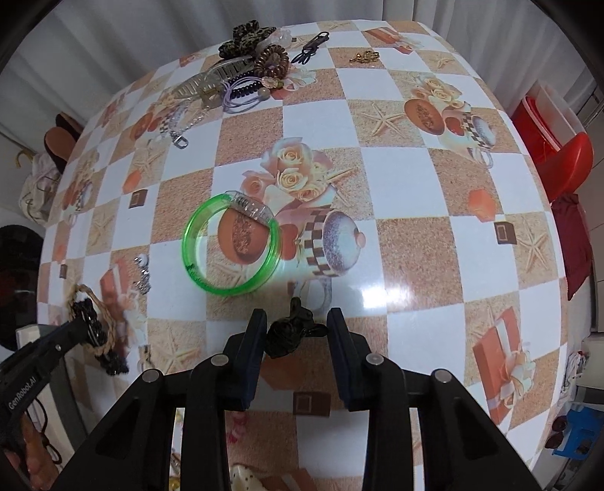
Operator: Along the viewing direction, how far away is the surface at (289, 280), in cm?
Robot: 15.7 centimetres.
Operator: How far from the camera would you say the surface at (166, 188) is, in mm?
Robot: 194 millimetres.
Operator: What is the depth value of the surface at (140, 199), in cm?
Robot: 19.7 centimetres.
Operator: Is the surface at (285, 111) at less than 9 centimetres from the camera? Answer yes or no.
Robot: No.
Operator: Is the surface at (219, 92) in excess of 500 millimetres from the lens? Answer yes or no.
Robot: No.
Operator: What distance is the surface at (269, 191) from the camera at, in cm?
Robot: 17.7 centimetres.
